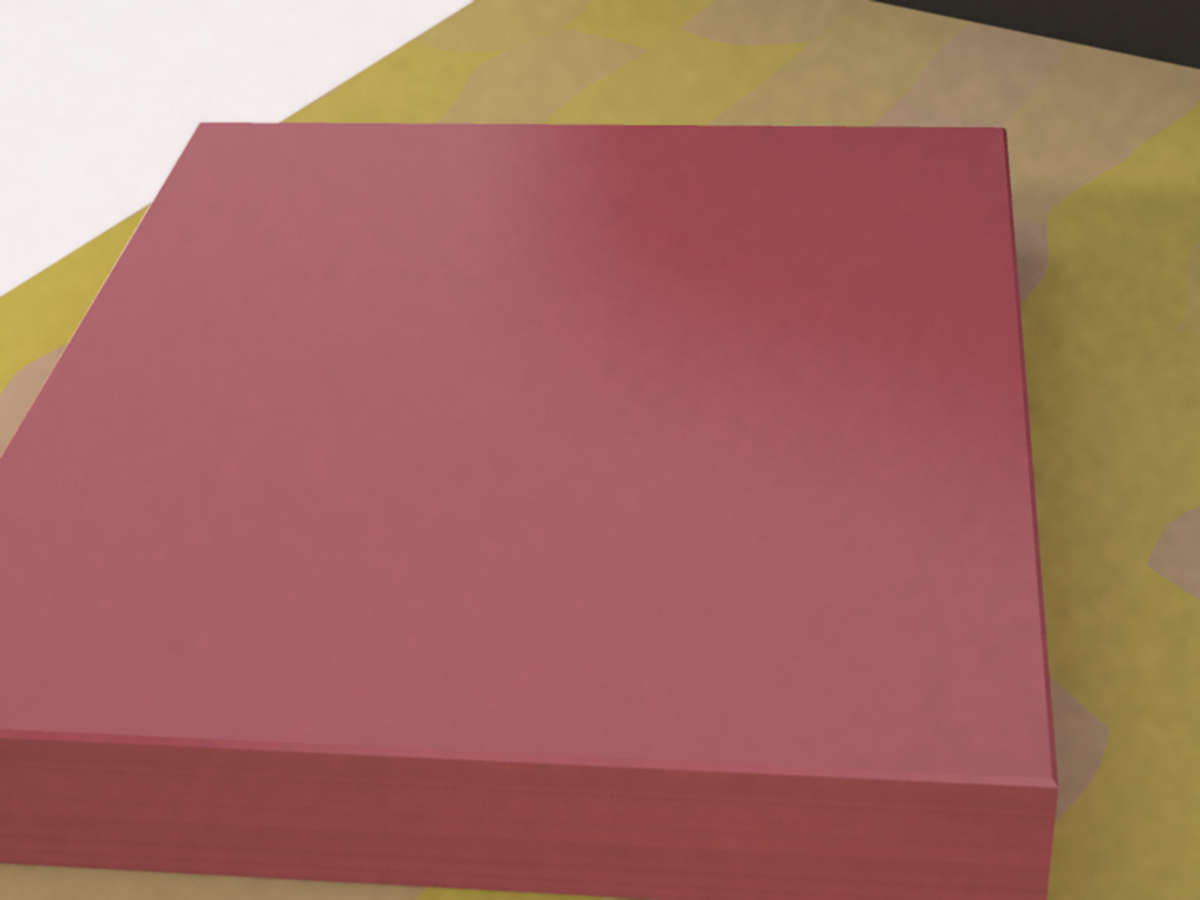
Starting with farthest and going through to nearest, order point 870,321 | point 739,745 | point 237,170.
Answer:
point 237,170
point 870,321
point 739,745

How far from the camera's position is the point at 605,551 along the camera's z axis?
295 mm

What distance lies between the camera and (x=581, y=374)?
33.2 cm

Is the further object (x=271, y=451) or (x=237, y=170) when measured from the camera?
(x=237, y=170)

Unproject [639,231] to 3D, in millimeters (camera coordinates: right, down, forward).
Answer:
(7, -39, 368)

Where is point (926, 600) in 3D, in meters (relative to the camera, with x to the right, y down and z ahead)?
(0.045, 0.021, 0.283)

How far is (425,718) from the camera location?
0.269 m

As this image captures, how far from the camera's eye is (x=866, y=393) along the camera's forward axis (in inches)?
12.74

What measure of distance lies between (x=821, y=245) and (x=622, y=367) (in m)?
0.050

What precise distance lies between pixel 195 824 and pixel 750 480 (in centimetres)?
9.4

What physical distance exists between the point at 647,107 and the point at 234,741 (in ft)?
0.769

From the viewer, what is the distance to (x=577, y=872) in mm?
274

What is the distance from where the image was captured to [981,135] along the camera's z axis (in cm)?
39.0

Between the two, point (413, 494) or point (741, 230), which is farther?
point (741, 230)

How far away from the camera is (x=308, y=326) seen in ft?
1.143

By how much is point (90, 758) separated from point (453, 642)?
0.050 meters

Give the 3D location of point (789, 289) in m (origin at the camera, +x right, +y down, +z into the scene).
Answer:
(0.032, -0.027, 0.350)

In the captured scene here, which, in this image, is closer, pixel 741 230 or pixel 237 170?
pixel 741 230

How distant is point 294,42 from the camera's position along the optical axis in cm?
262.1

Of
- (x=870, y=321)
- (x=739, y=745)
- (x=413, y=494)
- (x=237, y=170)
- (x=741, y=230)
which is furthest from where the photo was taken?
(x=237, y=170)

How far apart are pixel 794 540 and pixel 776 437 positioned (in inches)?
0.99

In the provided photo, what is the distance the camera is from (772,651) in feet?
0.906

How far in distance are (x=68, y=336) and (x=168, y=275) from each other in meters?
0.044
